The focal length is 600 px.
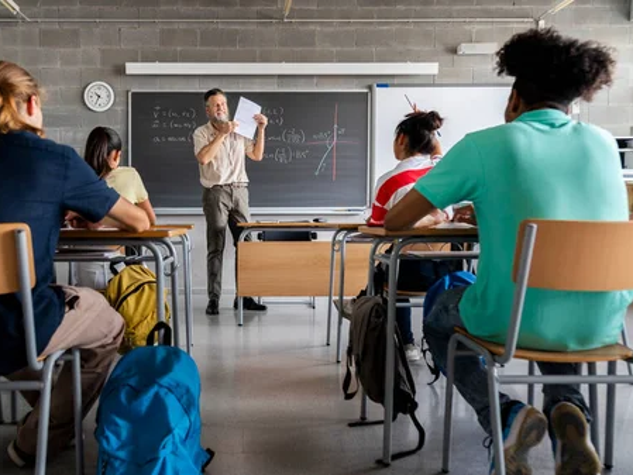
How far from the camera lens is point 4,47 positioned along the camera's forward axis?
17.3 ft

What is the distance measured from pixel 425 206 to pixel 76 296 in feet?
2.95

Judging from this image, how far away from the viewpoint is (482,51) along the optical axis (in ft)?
18.2

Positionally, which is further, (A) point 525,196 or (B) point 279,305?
(B) point 279,305

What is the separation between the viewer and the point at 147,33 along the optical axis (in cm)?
535

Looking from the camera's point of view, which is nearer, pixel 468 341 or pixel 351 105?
pixel 468 341

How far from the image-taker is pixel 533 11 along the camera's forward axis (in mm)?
5662

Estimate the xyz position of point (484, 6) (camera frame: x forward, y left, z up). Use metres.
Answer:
(5.63, -1.53, 2.12)

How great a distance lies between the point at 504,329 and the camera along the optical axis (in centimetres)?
137

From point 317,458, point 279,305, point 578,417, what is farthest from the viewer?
point 279,305

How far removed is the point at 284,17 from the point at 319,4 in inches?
14.1

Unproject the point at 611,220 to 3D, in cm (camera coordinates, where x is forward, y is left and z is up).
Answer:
(135, -64, 4)

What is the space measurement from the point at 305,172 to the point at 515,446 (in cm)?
434

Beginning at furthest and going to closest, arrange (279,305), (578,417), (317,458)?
(279,305) > (317,458) > (578,417)

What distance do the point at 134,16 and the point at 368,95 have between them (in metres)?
2.23

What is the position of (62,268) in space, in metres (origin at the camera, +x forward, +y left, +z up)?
(5.16, 2.23, -0.27)

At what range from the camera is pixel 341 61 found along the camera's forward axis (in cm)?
550

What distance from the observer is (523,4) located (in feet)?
18.6

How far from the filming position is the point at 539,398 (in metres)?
2.40

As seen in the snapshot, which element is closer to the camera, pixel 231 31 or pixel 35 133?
pixel 35 133

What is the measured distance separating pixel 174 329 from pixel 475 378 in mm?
968

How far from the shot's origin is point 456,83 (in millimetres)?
5582

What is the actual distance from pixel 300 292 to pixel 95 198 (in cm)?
273
